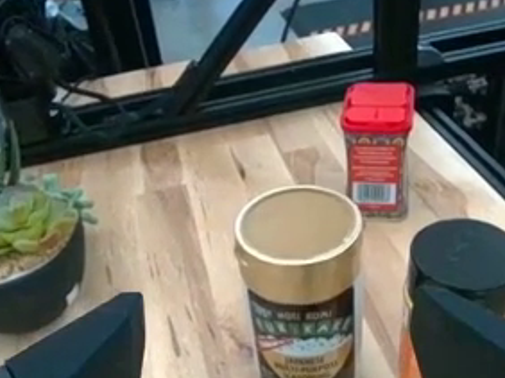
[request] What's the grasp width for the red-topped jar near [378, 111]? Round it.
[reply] 4 centimetres
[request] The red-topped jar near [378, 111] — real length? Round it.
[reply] 10 centimetres
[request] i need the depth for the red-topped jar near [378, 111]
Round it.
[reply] 40 centimetres
